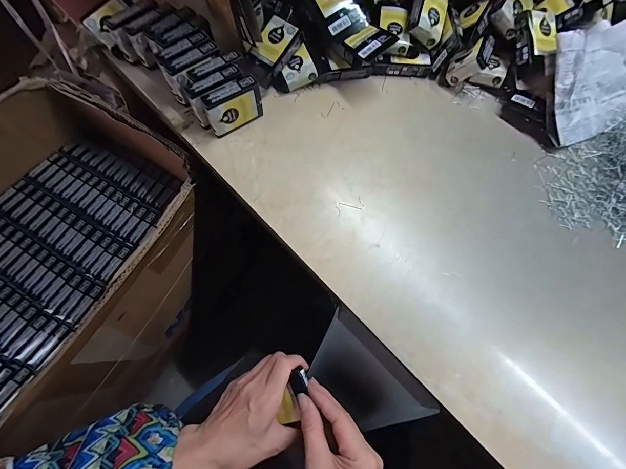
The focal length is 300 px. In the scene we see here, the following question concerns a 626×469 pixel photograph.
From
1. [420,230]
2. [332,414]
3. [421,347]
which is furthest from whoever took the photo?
[420,230]

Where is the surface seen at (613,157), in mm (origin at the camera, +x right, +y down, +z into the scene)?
(417, -107, 415)

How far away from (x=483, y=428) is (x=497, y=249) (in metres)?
0.196

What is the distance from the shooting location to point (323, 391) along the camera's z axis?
1.047 feet

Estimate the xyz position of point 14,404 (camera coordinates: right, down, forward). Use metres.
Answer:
(-0.322, 0.184, 0.330)

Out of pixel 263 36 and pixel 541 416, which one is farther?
pixel 263 36

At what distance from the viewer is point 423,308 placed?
34.4 cm

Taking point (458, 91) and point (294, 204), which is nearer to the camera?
point (294, 204)

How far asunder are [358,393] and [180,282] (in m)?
0.363

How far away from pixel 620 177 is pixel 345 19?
0.427m

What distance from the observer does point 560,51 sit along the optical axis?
37.9cm

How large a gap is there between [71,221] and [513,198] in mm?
706

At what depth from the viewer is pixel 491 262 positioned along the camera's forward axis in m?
0.362

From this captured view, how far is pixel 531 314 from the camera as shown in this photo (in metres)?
0.345

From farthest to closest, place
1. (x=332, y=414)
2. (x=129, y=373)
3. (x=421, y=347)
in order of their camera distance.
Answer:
(x=129, y=373) → (x=421, y=347) → (x=332, y=414)

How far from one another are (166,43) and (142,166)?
251 mm

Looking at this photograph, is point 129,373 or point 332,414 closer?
point 332,414

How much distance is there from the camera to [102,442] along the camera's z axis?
0.277 metres

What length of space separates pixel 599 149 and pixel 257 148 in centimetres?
48.0

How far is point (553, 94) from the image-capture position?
0.397 metres

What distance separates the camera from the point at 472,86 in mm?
461

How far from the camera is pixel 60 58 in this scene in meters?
0.705

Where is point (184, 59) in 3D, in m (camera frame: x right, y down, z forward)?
(-0.161, -0.220, 0.382)
